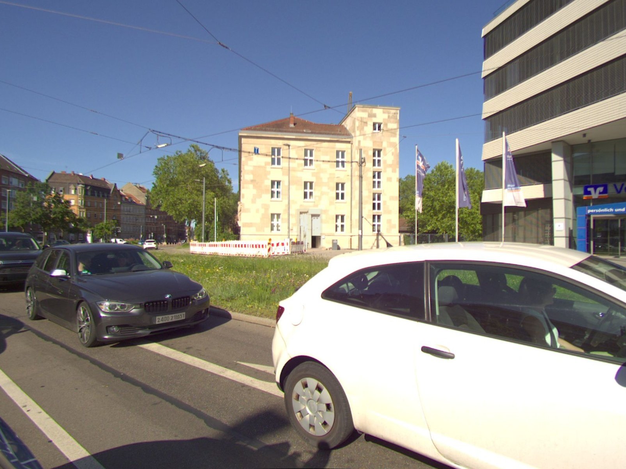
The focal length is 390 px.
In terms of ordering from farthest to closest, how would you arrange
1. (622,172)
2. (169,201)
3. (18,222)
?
(18,222), (169,201), (622,172)

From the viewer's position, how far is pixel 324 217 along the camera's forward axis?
43.1 metres

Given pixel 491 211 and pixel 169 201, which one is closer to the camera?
pixel 491 211

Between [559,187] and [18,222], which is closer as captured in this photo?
[559,187]

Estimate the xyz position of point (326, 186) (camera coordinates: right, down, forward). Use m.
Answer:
(1.52, -5.19, 43.21)

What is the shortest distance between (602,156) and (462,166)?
542 inches

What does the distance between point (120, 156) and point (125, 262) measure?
15.7m

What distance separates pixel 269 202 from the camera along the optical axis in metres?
41.9

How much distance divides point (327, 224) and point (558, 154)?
2224 cm

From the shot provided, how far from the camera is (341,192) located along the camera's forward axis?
43638mm

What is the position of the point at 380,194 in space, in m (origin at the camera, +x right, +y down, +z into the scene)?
(7.35, -4.34, 42.98)

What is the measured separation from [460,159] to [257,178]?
23.8 m

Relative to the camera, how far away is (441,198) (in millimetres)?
64650

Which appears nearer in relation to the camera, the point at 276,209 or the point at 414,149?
the point at 414,149

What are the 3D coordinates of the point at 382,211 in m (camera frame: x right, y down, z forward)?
(7.62, -2.47, 42.77)

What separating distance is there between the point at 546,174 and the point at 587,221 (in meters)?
5.41

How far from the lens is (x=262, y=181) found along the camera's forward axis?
137 feet

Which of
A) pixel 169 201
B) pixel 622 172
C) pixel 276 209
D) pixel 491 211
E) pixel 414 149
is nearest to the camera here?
pixel 414 149

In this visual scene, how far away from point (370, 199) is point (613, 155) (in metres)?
21.0

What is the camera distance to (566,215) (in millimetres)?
28492

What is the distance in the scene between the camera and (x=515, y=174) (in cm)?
2134

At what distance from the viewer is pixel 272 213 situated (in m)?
42.0

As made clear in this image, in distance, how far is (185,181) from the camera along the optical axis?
238 ft
